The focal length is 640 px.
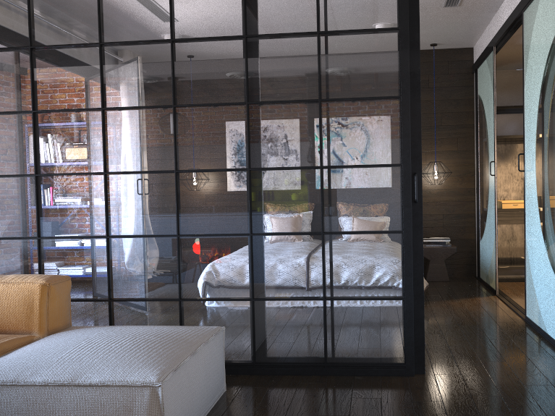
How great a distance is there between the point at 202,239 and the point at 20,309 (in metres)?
1.02

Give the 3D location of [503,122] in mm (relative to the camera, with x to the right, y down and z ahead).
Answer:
(2681, -1012, 7502)

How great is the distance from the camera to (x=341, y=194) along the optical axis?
361cm

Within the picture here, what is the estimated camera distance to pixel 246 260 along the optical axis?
12.2 feet

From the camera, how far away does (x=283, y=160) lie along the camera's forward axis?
144 inches

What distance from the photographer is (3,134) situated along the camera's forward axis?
392cm

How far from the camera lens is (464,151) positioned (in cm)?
758

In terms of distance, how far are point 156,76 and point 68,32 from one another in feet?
1.95

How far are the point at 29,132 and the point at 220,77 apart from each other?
120cm

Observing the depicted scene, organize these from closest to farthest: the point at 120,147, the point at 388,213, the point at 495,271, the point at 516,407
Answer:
the point at 516,407 → the point at 388,213 → the point at 120,147 → the point at 495,271

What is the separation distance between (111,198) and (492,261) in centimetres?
413

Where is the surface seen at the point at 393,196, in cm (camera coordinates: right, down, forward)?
(65, -6, 357)

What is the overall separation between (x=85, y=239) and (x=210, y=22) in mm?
1466

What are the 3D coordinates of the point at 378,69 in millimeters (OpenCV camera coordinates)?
(560, -769, 3564)

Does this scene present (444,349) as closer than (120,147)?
No

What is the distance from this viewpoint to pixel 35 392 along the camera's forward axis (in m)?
2.50

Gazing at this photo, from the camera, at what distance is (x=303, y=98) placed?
3.63 m

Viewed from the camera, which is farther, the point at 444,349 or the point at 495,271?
the point at 495,271

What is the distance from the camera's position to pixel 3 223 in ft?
12.9

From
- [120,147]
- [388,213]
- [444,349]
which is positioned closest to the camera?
[388,213]

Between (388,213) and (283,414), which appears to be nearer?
(283,414)

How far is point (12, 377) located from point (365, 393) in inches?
66.5

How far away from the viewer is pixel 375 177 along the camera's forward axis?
358 cm
